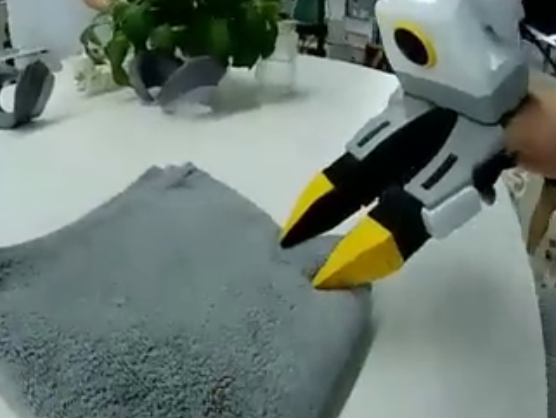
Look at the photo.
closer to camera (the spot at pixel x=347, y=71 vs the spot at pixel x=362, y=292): spot at pixel x=362, y=292
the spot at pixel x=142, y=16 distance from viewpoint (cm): 51.7
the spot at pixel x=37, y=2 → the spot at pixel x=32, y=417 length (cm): 369.5
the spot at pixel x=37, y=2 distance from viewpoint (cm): 245.8
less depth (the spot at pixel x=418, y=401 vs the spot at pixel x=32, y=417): spot at pixel x=32, y=417
